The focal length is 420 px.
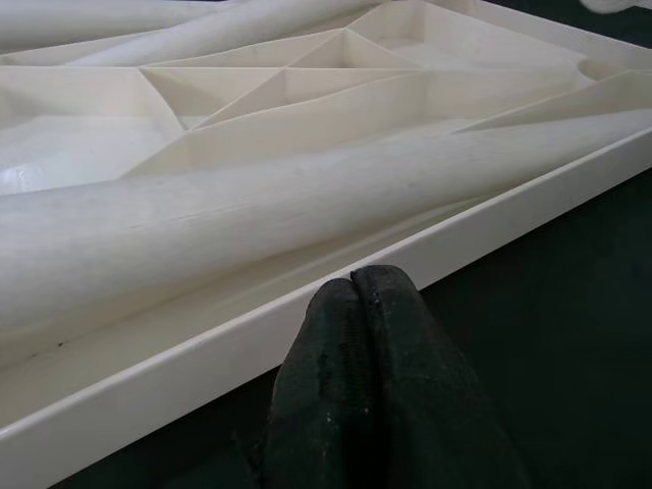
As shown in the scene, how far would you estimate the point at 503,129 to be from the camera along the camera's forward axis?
0.585 feet

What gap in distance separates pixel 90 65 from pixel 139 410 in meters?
0.245

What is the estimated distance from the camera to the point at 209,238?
0.433 feet

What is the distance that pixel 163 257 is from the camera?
12.8cm

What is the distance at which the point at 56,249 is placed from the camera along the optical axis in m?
0.117

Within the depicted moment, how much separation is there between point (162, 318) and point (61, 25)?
258mm

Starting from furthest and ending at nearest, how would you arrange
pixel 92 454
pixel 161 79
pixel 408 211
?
pixel 161 79 → pixel 408 211 → pixel 92 454

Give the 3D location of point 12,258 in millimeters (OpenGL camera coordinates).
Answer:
(-87, -4, -113)

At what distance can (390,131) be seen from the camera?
24.7cm

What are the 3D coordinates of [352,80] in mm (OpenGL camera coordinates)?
(13, 94, -241)

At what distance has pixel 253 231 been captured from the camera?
0.450ft

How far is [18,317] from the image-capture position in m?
0.119

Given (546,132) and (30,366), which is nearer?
(30,366)

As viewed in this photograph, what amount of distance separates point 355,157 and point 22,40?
26.8 centimetres

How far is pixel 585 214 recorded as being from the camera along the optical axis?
0.204 m

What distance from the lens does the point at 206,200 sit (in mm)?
133

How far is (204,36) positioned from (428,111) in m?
0.164

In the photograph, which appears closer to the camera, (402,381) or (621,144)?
(402,381)

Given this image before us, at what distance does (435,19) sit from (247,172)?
299 mm

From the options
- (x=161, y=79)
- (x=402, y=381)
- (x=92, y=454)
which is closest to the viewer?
(x=402, y=381)

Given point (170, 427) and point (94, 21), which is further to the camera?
point (94, 21)

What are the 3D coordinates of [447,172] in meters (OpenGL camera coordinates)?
(0.045, 0.027, -0.162)

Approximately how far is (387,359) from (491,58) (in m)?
0.330
